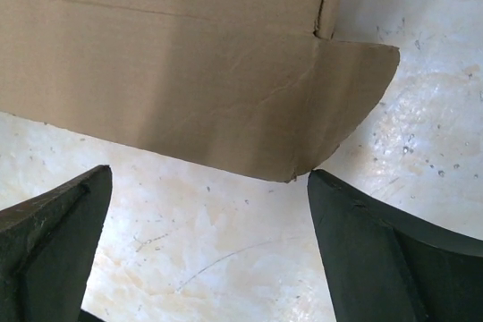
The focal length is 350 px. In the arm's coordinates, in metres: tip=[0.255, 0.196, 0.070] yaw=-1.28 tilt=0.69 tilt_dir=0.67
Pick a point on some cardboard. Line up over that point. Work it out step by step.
Cardboard: at (170, 35)
Going straight down, the gripper lands at: (205, 179)
Offset right in the picture ≈ -0.012 m
Offset up in the picture ≈ 0.059 m
Picture right, in the arm's axes = (cos(yaw), sin(yaw)) = (cos(-1.28), sin(-1.28)) = (0.287, -0.958)
Picture up, in the arm's axes = (-sin(yaw), cos(yaw)) = (0.958, 0.287)
Move = offset right × picture right + offset up × picture up = -0.012 × (0.287, -0.958) + 0.059 × (0.958, 0.287) = (0.053, 0.028) m
Target = tip + move = (0.255, 0.196) + (0.053, 0.028) = (0.308, 0.224) m
Distance to move = √(0.053² + 0.028²) = 0.060 m
Already lined up (within 0.02 m)? 0.060 ≥ 0.02, so no
